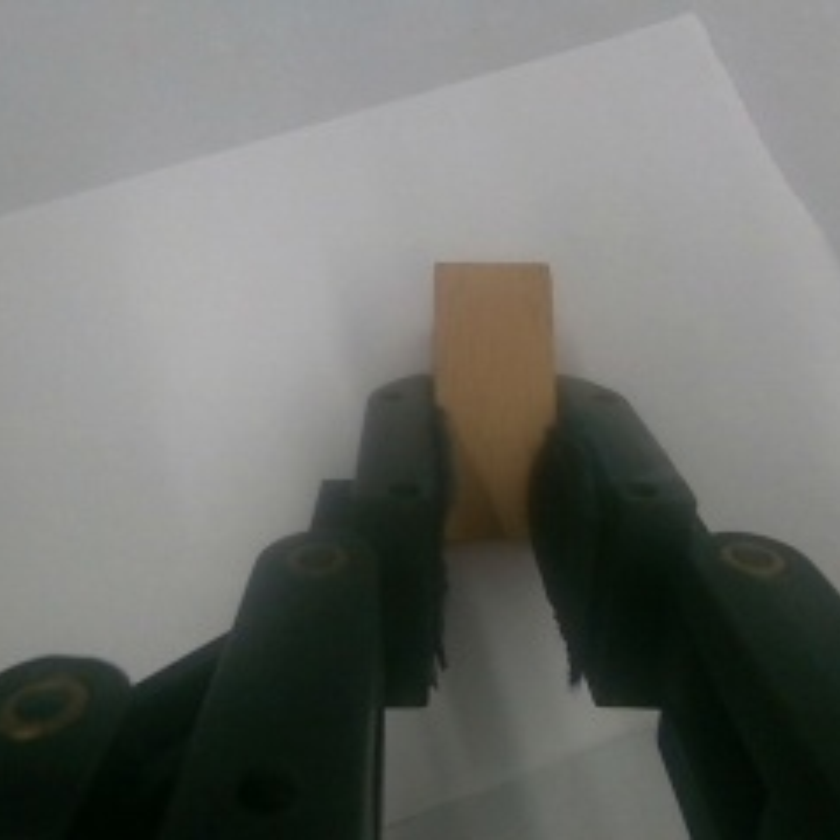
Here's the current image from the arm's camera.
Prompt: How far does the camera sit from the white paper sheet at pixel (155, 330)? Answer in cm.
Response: 12cm

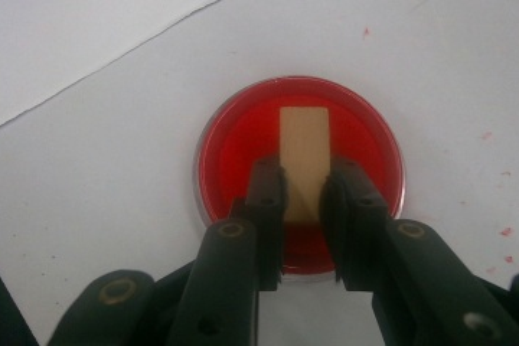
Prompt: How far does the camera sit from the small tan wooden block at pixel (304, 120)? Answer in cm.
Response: 9cm

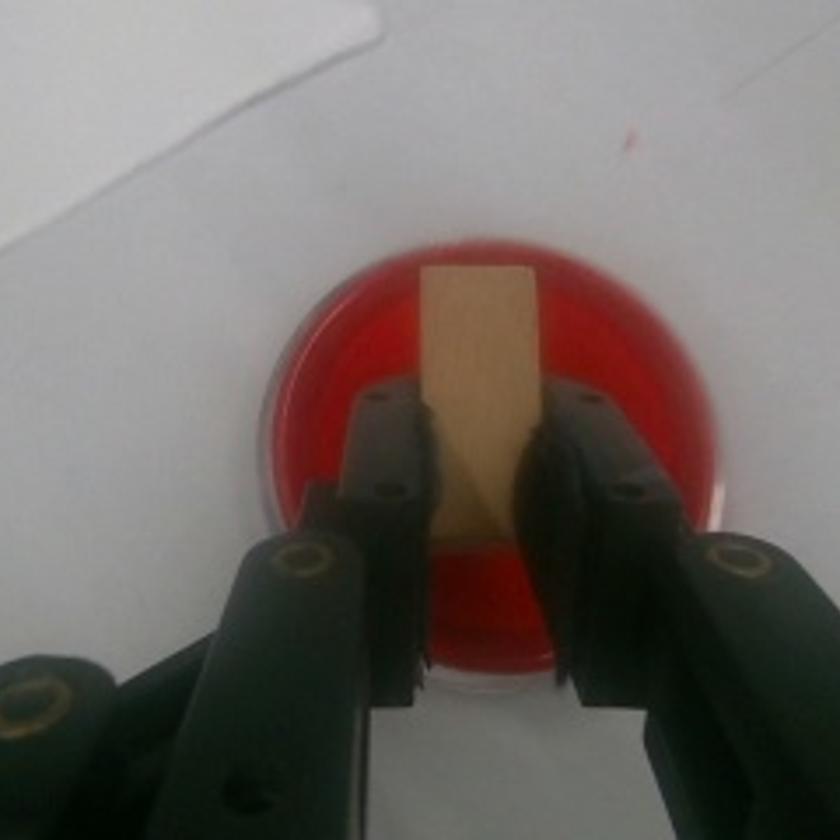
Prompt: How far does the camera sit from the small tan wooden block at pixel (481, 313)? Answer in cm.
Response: 10cm

